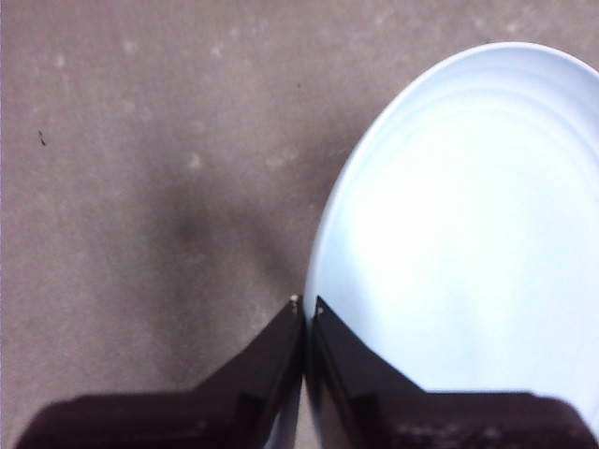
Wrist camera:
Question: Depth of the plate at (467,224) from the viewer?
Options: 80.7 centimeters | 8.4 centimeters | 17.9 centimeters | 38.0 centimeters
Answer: 17.9 centimeters

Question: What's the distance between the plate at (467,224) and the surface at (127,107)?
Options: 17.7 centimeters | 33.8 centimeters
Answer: 33.8 centimeters

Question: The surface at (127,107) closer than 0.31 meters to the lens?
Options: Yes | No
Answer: No

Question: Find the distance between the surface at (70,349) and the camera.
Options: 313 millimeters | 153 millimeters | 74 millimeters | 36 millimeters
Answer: 313 millimeters

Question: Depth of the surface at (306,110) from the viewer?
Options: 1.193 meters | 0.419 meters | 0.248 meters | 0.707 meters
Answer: 0.419 meters

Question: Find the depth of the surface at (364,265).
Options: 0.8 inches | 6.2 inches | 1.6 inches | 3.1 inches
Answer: 6.2 inches

